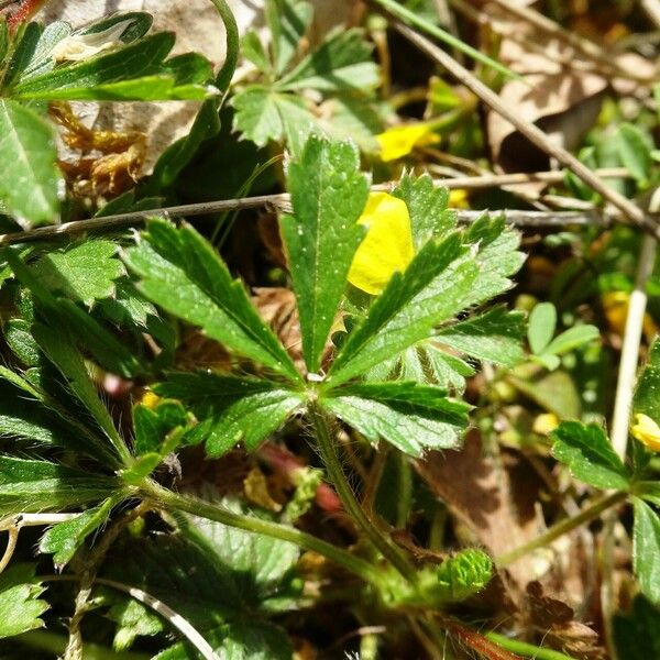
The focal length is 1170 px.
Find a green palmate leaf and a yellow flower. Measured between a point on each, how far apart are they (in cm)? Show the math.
Green palmate leaf: at (323, 233), depth: about 8.8 cm
Yellow flower: at (382, 243), depth: about 9.8 cm
Offset across the image: about 0.5 cm
Depth offset = 9.8 - 8.8 = 1.0 cm
Distance = sqrt(offset across the image^2 + depth offset^2) = sqrt(0.5^2 + 1.0^2) = 1.1 cm
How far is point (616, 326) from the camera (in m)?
0.13
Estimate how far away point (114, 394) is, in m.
0.11
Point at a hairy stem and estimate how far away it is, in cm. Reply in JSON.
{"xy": [260, 528], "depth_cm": 9.5}
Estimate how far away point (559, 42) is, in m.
0.14
